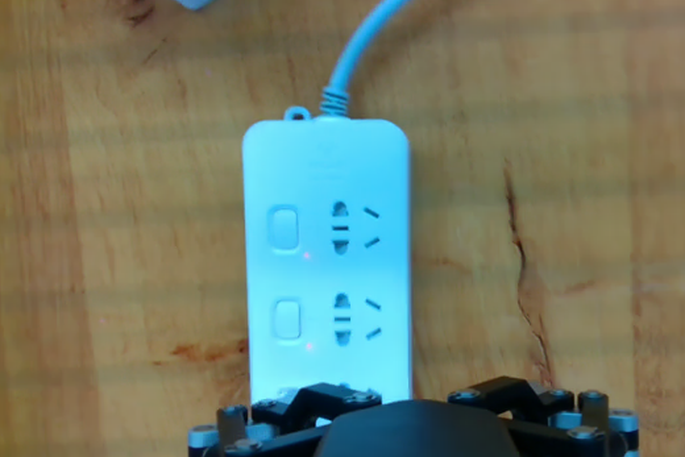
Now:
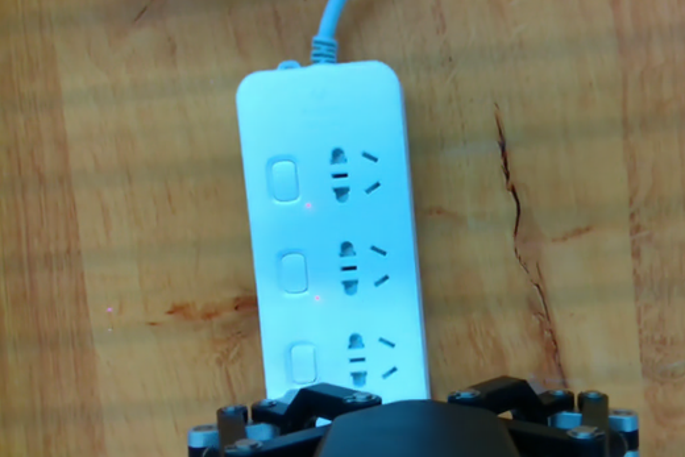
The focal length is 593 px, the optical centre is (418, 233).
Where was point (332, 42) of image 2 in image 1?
[343, 95]
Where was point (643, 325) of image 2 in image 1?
[640, 379]
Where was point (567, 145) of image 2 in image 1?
[574, 202]
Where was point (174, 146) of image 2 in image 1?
[182, 190]
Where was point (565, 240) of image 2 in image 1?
[569, 295]
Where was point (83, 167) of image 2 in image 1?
[89, 208]
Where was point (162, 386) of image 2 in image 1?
[166, 425]
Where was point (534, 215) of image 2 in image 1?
[539, 269]
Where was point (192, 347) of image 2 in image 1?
[197, 388]
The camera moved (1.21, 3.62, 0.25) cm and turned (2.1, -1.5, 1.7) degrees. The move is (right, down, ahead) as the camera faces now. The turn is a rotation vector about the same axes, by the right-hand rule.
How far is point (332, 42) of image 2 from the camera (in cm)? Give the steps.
Match in image 1: (343, 95)
Lens distortion: small
Corrected for the turn = (343, 95) rotated by (-2.1, 1.5, -1.7) degrees = (356, 120)
Parallax in y = 120 - 42 = 78 px
Pixels from centre = 120 - 233 = -113 px
Depth = (focal length × move down - pixels from centre × move ahead) / parallax = (593 × 3.62 - (-113) × 0.25) / 78 = (2146.66 - (-28.25)) / 78 = 2174.91 / 78 = 27.9 cm
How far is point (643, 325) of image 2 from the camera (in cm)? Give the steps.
Match in image 1: (640, 379)
Lens distortion: small
Corrected for the turn = (640, 379) rotated by (-2.1, 1.5, -1.7) degrees = (665, 397)
Parallax in y = 397 - 325 = 72 px
Pixels from centre = 397 - 233 = 164 px
Depth = (focal length × move down - pixels from centre × move ahead) / parallax = (593 × 3.62 - 164 × 0.25) / 72 = (2146.66 - 41) / 72 = 2105.66 / 72 = 29.2 cm
